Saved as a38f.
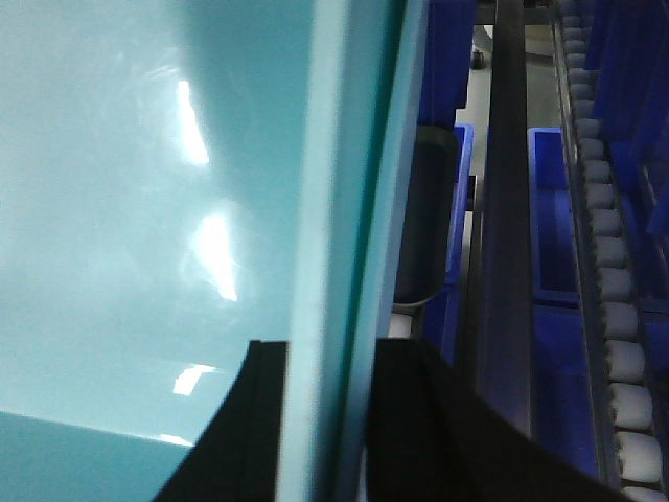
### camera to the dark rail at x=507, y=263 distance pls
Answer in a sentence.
By my estimate, the dark rail at x=507, y=263 is 389 mm from the camera.

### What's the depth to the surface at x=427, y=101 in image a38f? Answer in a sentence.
The estimated depth of the surface at x=427, y=101 in image a38f from the camera is 519 mm.

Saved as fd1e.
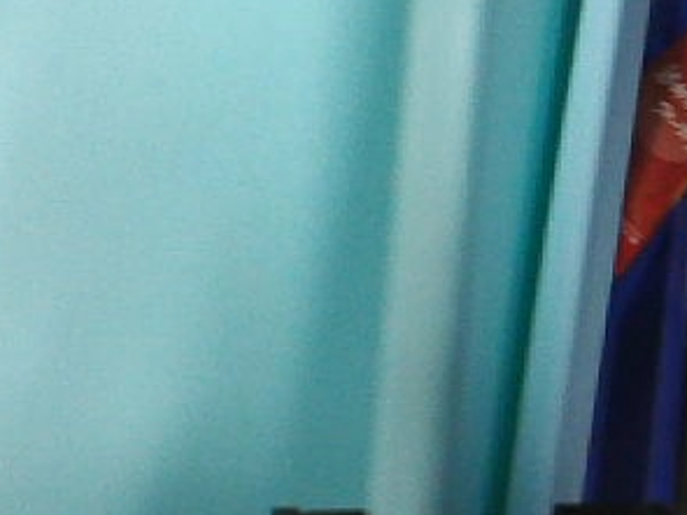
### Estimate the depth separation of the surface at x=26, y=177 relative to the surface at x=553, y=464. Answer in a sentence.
The depth gap between the surface at x=553, y=464 and the farther surface at x=26, y=177 is 109 mm.

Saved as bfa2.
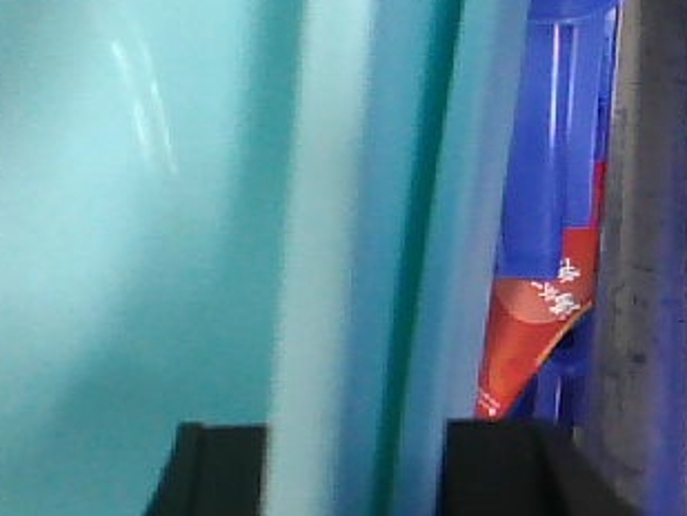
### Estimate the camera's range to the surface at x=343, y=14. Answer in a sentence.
By my estimate, the surface at x=343, y=14 is 91 mm from the camera.

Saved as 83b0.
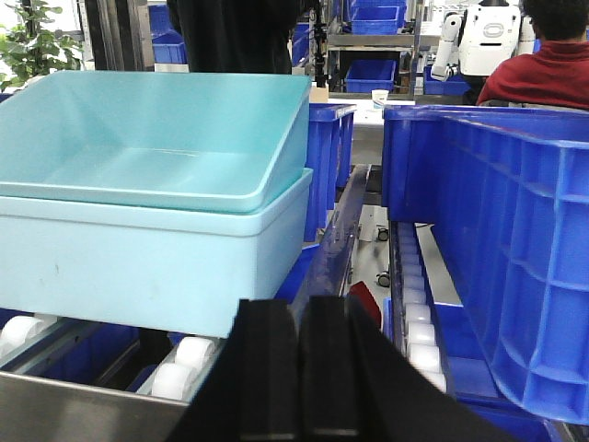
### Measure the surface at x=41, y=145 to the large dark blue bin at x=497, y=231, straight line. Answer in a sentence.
Taking depth into account, the surface at x=41, y=145 and the large dark blue bin at x=497, y=231 are 460 mm apart.

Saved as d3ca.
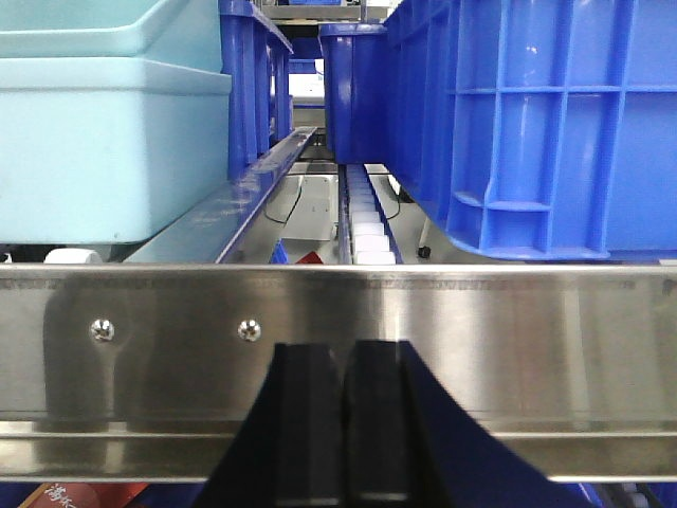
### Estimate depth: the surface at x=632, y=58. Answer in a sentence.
The surface at x=632, y=58 appears at a camera distance of 237 mm.

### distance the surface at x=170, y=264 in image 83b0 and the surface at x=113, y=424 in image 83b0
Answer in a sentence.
In the real scene, the surface at x=170, y=264 in image 83b0 and the surface at x=113, y=424 in image 83b0 are separated by 114 mm, point to point.

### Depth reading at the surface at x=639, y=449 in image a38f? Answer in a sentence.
The range from the camera to the surface at x=639, y=449 in image a38f is 329 mm.

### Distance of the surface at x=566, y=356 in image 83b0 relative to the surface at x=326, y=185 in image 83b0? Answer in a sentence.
The Euclidean distance from the surface at x=326, y=185 in image 83b0 to the surface at x=566, y=356 in image 83b0 measures 360 mm.

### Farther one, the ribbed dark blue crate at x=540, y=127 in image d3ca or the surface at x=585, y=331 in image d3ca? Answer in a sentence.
Of the ribbed dark blue crate at x=540, y=127 in image d3ca and the surface at x=585, y=331 in image d3ca, the more remote from the camera is the ribbed dark blue crate at x=540, y=127 in image d3ca.

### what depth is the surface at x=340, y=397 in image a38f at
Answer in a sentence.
The image puts the surface at x=340, y=397 in image a38f at a depth of 89 mm.

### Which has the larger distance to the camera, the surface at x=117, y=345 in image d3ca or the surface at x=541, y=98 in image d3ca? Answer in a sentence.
Between the surface at x=541, y=98 in image d3ca and the surface at x=117, y=345 in image d3ca, the one that lies farther from the camera is the surface at x=541, y=98 in image d3ca.

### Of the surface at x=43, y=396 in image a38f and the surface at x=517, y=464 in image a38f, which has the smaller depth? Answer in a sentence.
Between the surface at x=43, y=396 in image a38f and the surface at x=517, y=464 in image a38f, the one more in the foreground is the surface at x=517, y=464 in image a38f.

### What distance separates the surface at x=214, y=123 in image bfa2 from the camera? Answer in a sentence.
The surface at x=214, y=123 in image bfa2 lies at roughly 211 mm from the camera.

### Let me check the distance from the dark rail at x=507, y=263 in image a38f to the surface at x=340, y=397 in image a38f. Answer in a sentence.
Measured in 3D, the distance from the dark rail at x=507, y=263 in image a38f to the surface at x=340, y=397 in image a38f is 327 mm.

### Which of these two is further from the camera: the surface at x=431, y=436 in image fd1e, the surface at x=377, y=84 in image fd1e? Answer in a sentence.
From the camera's viewpoint, the farther of the surface at x=431, y=436 in image fd1e and the surface at x=377, y=84 in image fd1e is the surface at x=377, y=84 in image fd1e.

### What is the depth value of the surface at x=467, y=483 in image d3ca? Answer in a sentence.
The distance between the lens and the surface at x=467, y=483 in image d3ca is 67 mm.

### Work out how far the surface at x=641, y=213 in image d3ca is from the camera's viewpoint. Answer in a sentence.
From the lens, the surface at x=641, y=213 in image d3ca is about 261 mm away.

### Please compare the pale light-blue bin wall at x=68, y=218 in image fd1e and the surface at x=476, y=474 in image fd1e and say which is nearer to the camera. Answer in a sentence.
When the pale light-blue bin wall at x=68, y=218 in image fd1e and the surface at x=476, y=474 in image fd1e are compared by distance to the camera, the closer is the surface at x=476, y=474 in image fd1e.

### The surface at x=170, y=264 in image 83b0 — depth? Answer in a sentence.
From where the picture was taken, the surface at x=170, y=264 in image 83b0 is about 337 mm away.

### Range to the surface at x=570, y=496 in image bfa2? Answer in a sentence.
From where the picture was taken, the surface at x=570, y=496 in image bfa2 is about 95 mm away.

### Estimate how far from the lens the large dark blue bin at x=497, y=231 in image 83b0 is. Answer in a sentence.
The range from the camera to the large dark blue bin at x=497, y=231 in image 83b0 is 340 mm.

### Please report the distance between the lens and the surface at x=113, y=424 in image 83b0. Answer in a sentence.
The distance from the camera to the surface at x=113, y=424 in image 83b0 comes out to 253 mm.

